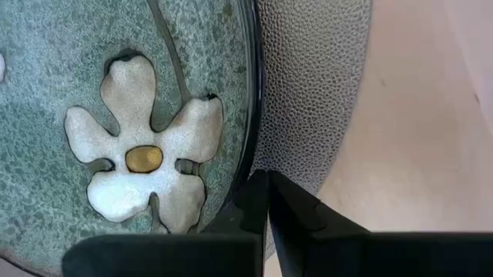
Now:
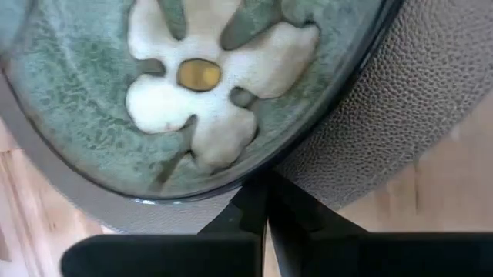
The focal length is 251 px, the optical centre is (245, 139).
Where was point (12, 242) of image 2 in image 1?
out of view
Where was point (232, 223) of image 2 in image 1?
on the gripper
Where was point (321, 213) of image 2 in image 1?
on the gripper
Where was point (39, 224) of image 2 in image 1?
out of view
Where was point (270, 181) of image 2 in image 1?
on the gripper
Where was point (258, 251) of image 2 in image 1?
on the gripper
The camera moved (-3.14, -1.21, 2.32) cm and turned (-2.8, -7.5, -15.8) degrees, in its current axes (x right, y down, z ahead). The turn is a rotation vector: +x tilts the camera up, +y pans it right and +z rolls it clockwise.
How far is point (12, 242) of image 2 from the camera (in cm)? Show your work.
Match in image 1: out of view, so can't triangulate
Estimated depth ≈ 25.7 cm
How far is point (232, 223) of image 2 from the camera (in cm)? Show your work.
Match in image 1: it moves with the camera, so can't triangulate
Estimated depth ≈ 6.1 cm
